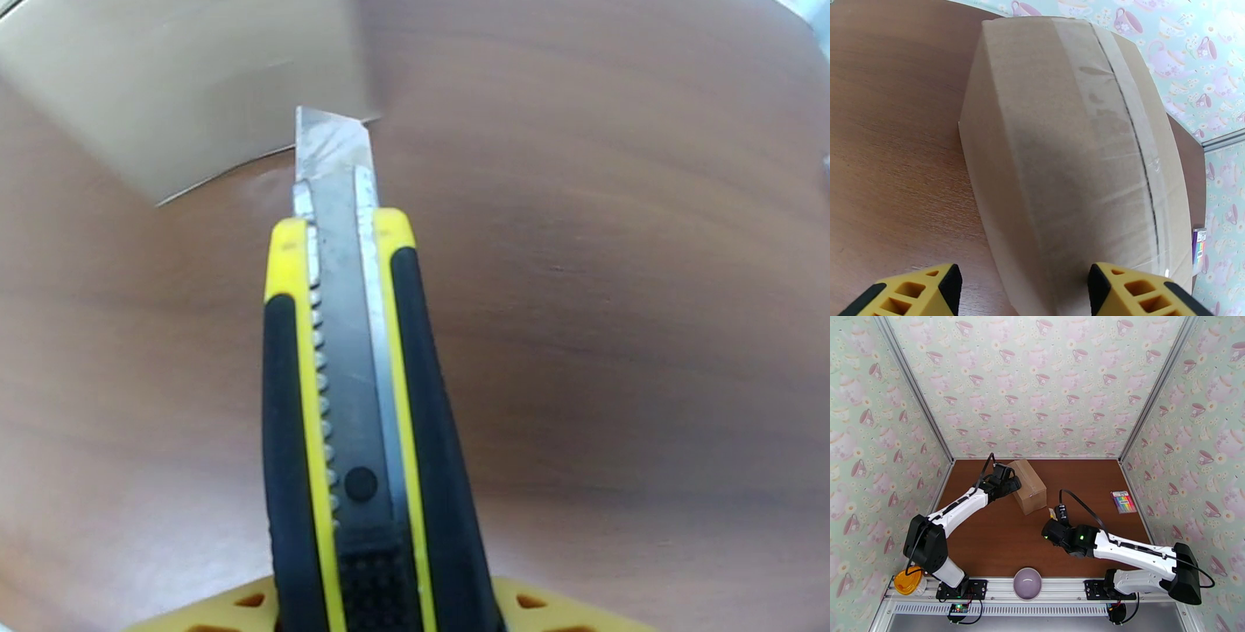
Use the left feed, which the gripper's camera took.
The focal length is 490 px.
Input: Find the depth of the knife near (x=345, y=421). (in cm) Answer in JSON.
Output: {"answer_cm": 7.5}
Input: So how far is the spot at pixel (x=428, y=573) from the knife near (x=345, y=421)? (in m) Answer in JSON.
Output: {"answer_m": 0.027}
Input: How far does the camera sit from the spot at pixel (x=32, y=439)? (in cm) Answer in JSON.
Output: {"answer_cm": 20.7}
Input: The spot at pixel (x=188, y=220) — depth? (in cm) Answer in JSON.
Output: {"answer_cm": 24.0}
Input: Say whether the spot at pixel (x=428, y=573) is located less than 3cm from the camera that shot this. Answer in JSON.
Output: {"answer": false}
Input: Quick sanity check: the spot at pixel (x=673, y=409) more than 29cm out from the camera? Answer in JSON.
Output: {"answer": false}
